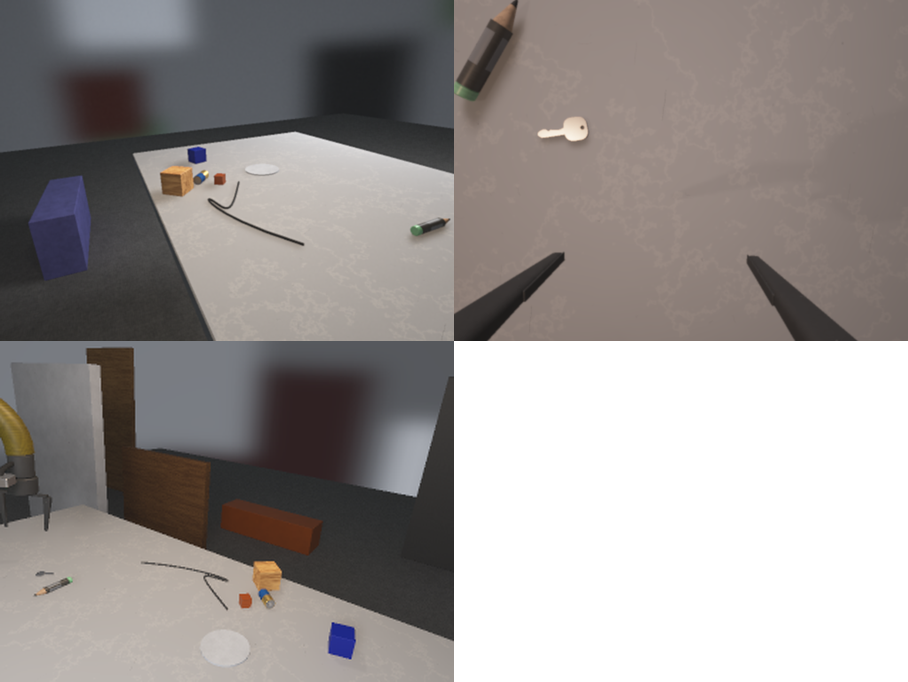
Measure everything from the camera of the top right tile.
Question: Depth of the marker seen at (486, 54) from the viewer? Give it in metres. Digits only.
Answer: 0.204

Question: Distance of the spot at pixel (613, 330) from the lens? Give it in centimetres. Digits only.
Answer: 24.0

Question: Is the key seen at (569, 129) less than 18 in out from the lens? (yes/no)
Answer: Yes.

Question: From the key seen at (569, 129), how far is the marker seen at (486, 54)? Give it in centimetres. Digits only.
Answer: 8.7

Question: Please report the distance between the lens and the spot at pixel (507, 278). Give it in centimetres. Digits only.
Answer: 23.2

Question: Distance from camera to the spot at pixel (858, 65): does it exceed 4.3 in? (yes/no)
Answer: Yes.

